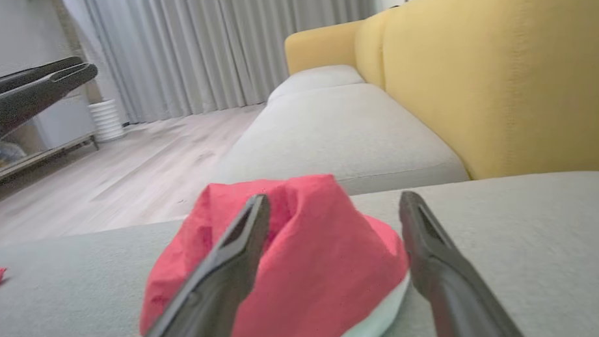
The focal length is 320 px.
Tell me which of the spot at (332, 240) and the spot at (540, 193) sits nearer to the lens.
the spot at (332, 240)

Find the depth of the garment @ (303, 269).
187 millimetres

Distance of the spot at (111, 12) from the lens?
3544 millimetres

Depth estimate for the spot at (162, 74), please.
3748 millimetres

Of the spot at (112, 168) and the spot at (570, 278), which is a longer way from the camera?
the spot at (112, 168)

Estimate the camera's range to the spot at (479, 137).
576 millimetres

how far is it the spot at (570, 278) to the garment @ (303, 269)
216 millimetres

